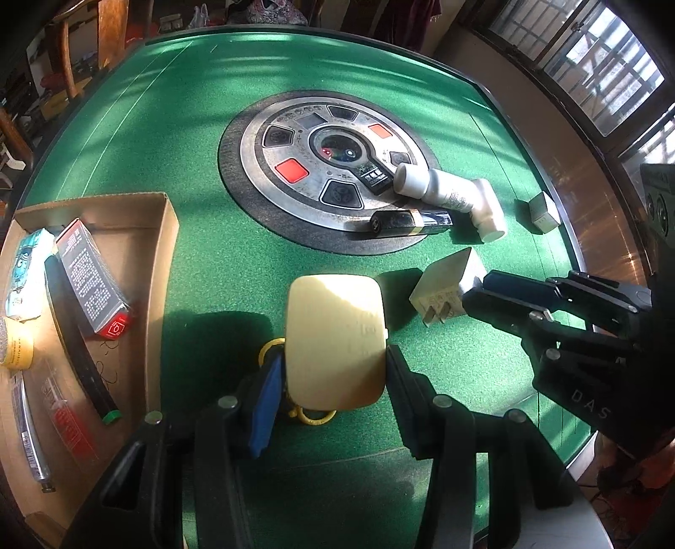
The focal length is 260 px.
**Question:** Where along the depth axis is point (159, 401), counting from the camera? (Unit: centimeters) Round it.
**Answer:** I'd estimate 12 cm.

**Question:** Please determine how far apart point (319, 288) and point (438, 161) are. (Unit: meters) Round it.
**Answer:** Approximately 0.24 m.

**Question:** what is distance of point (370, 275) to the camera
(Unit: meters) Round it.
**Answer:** Maybe 0.19 m.

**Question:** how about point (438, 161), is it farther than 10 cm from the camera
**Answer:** Yes.

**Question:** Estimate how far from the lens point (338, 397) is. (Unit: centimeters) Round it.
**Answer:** It's about 11 cm away.

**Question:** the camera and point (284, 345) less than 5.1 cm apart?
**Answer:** No.

